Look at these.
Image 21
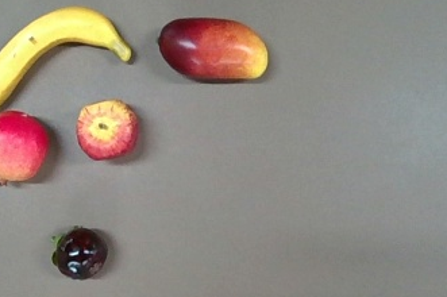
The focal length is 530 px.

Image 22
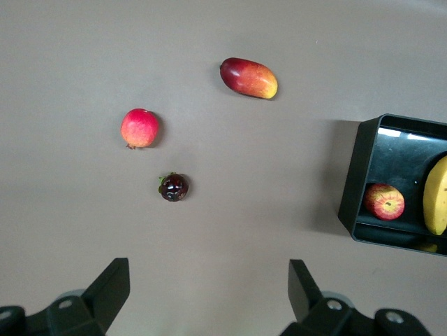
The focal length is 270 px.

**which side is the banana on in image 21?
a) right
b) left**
b

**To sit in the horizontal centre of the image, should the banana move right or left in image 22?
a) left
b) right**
a

